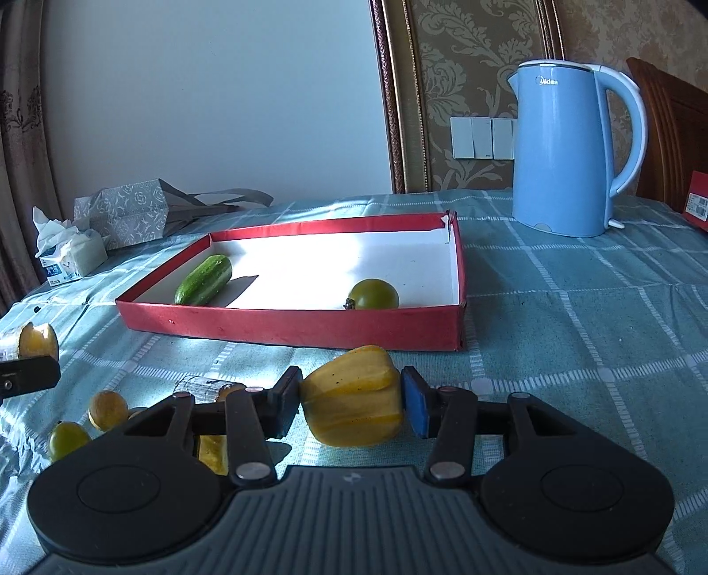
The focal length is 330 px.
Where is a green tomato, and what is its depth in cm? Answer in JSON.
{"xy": [374, 294], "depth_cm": 22.5}
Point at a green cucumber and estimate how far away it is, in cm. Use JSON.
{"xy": [205, 280], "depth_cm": 29.4}
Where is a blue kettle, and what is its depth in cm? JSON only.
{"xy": [571, 151], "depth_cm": 31.5}
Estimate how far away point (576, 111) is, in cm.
28.8
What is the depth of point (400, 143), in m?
0.615
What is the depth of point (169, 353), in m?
0.245
